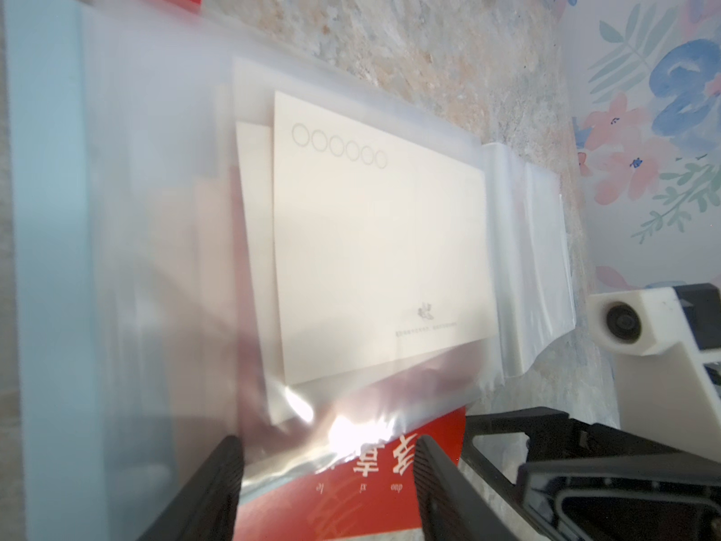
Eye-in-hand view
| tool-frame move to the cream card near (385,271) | right 0.023 metres, then up 0.033 metres, then forward 0.049 metres |
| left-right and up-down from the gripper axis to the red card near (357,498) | right 0.012 metres, then down 0.052 metres |
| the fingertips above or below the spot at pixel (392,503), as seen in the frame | above |
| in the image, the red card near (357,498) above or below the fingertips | below |
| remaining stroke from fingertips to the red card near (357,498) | 0.014 metres |
